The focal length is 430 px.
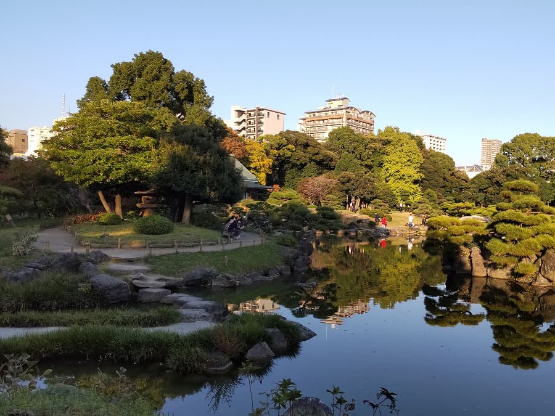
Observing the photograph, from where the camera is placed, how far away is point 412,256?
78.2 ft

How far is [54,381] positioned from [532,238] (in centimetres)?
1554

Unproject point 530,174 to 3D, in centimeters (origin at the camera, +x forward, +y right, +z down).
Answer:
(4222, 2594, -342)

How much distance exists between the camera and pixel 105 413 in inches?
192

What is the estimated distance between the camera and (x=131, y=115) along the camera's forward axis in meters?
22.6

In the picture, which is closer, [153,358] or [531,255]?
[153,358]

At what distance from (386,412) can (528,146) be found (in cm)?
4681

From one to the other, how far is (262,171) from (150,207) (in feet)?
76.9

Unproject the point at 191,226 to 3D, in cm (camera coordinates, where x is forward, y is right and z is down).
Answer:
(2152, -420, 91)

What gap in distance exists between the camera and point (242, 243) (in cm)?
1924

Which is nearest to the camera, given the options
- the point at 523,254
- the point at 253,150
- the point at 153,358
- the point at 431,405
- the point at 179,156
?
the point at 431,405

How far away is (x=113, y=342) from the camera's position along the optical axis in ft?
27.9

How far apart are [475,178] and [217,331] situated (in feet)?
146

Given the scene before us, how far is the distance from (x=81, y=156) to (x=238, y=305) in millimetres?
12696

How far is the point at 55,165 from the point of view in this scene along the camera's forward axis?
2155cm

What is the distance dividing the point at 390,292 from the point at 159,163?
12532mm

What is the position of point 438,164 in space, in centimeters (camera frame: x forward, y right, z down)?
(5178, 1996, -542)

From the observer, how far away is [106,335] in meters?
8.68

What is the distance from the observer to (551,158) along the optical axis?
44.6m

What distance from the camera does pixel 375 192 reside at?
41.7 meters

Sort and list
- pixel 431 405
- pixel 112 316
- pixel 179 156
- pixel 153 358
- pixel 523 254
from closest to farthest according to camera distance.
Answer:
pixel 431 405 → pixel 153 358 → pixel 112 316 → pixel 523 254 → pixel 179 156

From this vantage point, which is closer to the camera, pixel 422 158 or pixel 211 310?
pixel 211 310
